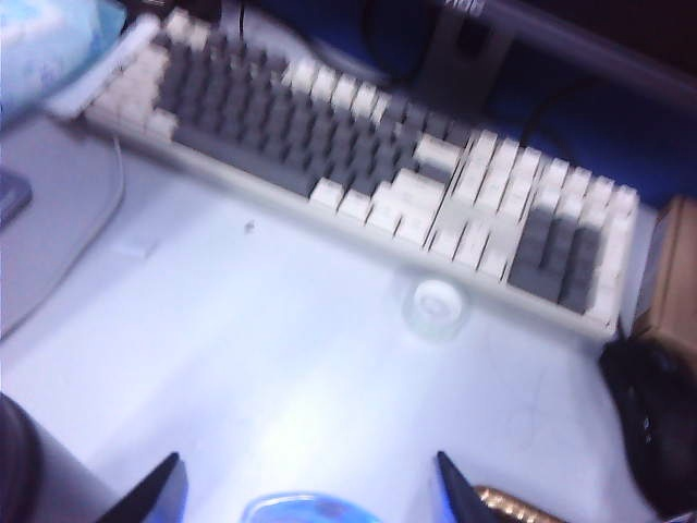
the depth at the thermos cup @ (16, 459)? 12.2 cm.
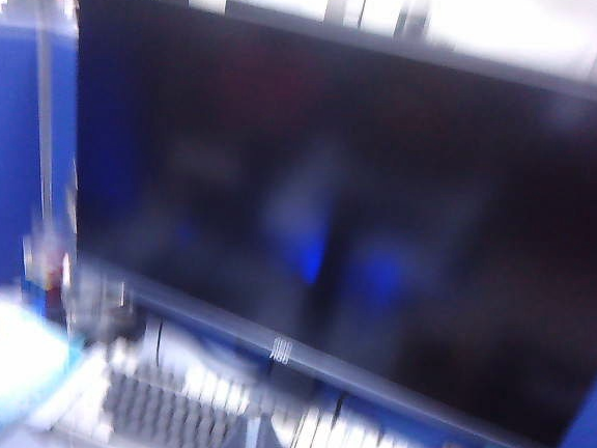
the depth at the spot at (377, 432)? 69.9 cm.
